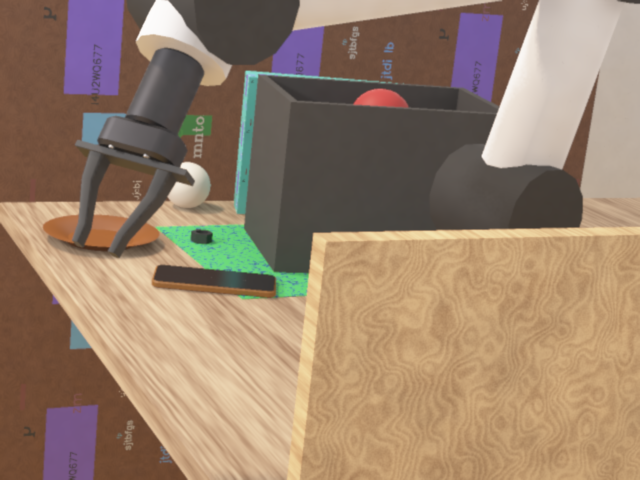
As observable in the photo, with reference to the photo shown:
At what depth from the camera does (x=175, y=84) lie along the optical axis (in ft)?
3.690

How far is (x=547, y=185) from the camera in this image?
1333 mm

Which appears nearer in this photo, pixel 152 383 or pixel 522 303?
pixel 522 303

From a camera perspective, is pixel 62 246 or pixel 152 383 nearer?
pixel 152 383

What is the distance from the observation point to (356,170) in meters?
1.669

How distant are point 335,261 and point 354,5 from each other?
0.400 meters

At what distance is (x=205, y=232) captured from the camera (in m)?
1.785

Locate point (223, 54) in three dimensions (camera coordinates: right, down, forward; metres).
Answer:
(-0.082, -0.158, 1.129)

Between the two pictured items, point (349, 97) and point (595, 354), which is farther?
point (349, 97)

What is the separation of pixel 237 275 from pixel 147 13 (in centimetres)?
52.1

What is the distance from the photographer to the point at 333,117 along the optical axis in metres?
1.642

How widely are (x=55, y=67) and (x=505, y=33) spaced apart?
83.6cm

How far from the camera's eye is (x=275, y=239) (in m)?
1.678

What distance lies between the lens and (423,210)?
170.8cm

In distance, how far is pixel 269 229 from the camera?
1.712 m

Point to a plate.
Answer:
(99,231)

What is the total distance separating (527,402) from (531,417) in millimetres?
14

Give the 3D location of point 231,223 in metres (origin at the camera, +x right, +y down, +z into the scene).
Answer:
(-0.127, -0.024, 1.891)

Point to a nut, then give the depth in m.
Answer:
[201,236], 1.766 m
